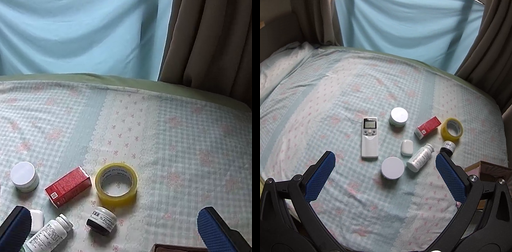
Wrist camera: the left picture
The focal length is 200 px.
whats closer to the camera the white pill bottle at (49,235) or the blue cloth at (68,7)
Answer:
The nearer to the camera, of the white pill bottle at (49,235) and the blue cloth at (68,7), is the white pill bottle.
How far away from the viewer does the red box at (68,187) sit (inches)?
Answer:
From where the picture was taken, the red box at (68,187) is about 17.2 in away.
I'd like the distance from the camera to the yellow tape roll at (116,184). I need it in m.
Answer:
Seen from the camera, the yellow tape roll at (116,184) lies at a depth of 0.479 m.
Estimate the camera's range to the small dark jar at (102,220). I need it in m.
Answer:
From the lens, the small dark jar at (102,220) is about 0.379 m away.
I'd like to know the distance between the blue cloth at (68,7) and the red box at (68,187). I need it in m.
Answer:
A string stretched from the blue cloth at (68,7) to the red box at (68,187) would measure 0.836 m.
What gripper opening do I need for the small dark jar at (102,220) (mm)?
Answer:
The small dark jar at (102,220) has a width of 56 mm.
